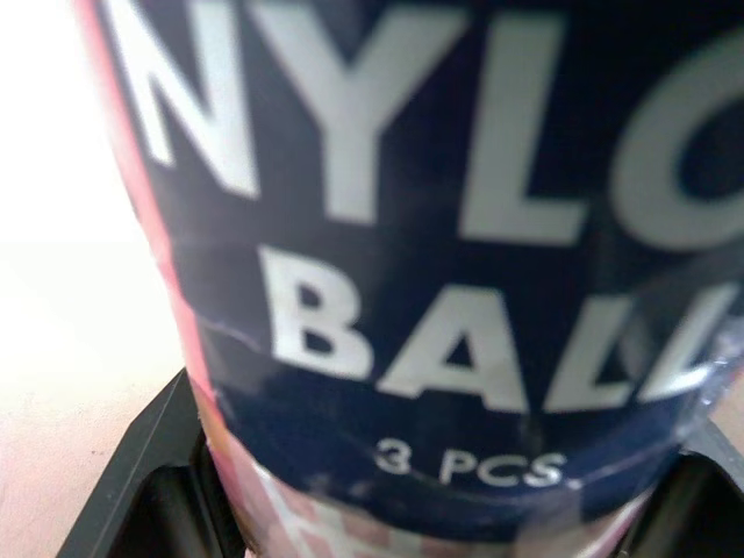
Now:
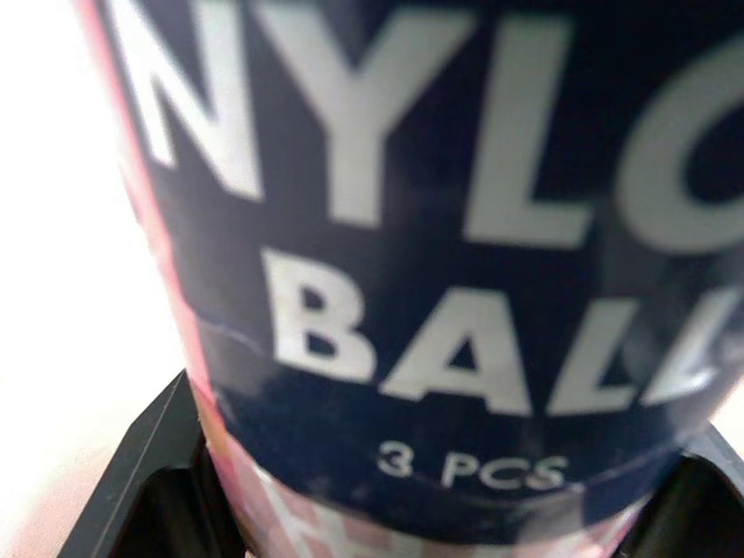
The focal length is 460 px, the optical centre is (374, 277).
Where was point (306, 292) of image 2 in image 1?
moved
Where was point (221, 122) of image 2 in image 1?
moved
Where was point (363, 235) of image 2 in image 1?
moved
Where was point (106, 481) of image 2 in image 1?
on the gripper
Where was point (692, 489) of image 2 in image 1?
on the gripper
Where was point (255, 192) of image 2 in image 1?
moved
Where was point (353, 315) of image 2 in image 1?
moved
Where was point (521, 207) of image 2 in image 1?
moved
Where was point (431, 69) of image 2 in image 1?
moved
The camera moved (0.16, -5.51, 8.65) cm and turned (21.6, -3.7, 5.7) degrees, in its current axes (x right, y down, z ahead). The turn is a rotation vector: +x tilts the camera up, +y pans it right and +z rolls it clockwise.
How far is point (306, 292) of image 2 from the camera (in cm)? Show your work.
Same point in image 1: it moved, so can't triangulate
Estimated depth ~ 4.2 cm
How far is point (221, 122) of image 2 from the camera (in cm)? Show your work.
Same point in image 1: it moved, so can't triangulate
Estimated depth ~ 3.7 cm
